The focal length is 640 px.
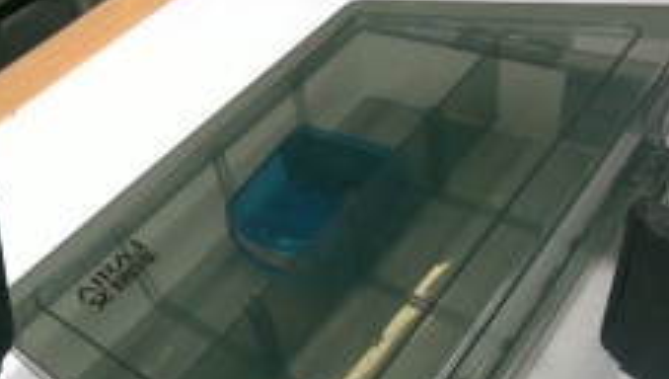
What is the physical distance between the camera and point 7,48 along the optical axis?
1.956 m

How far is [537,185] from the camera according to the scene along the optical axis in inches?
6.92

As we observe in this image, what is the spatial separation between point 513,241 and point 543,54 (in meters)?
0.109

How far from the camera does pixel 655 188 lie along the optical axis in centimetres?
20.6

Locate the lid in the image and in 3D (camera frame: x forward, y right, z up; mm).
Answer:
(300, 193), at (254, -14, -2)

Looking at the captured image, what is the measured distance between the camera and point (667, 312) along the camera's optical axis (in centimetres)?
8.6

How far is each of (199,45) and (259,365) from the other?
0.244 metres

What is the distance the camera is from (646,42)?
209 mm

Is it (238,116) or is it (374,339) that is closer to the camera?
(374,339)

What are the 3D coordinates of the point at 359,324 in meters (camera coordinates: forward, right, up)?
(0.216, 0.008, -0.045)

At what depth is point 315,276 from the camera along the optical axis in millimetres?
202

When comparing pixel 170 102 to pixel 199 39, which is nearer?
pixel 170 102

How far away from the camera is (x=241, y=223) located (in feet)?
0.766

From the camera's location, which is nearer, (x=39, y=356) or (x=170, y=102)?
(x=39, y=356)

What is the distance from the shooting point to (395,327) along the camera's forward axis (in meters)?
0.213

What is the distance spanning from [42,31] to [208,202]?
2026 millimetres

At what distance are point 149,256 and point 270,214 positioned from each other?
48mm

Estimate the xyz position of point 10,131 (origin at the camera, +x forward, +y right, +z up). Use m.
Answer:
(0.346, -0.181, 0.033)
